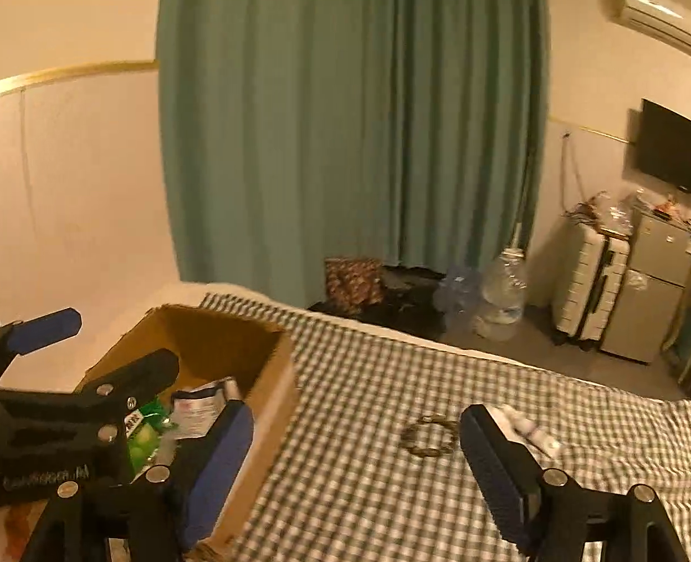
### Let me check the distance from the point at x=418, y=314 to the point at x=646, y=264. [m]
Roughly 1.209 m.

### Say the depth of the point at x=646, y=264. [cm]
It's roughly 115.4 cm from the lens.

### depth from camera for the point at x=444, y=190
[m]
It's 1.961 m away.

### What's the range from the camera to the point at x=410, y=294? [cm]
Roughly 181.4 cm from the viewpoint.

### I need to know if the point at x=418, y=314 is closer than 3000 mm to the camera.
yes

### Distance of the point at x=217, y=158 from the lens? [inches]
The depth is 34.2 in.

